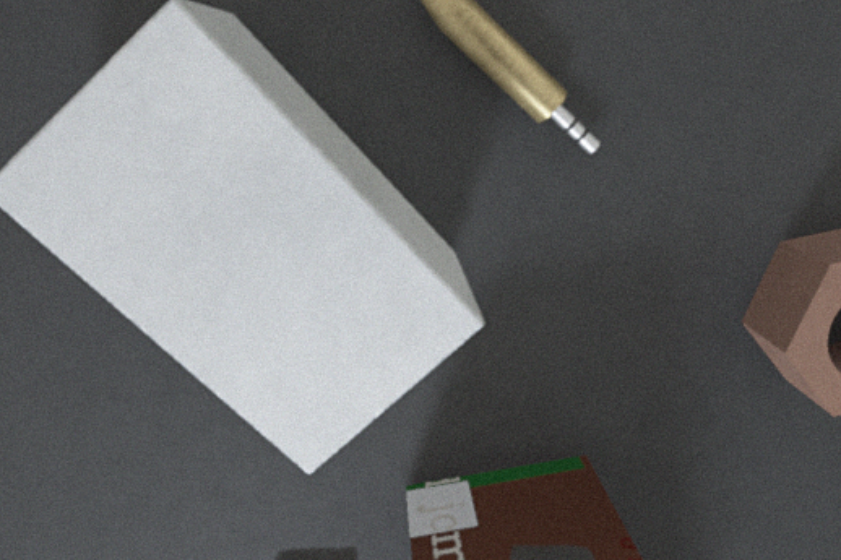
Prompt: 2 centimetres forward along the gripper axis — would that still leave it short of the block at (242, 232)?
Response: yes

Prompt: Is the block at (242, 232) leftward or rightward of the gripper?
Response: Left, as far as I can tell.

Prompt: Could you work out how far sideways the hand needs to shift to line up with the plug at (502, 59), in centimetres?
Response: Roughly 1.5 centimetres right.

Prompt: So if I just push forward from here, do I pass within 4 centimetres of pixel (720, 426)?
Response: no

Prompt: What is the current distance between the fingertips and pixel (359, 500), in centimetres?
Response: 10.3 centimetres away.

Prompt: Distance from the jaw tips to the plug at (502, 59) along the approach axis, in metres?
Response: Approx. 0.079 metres.

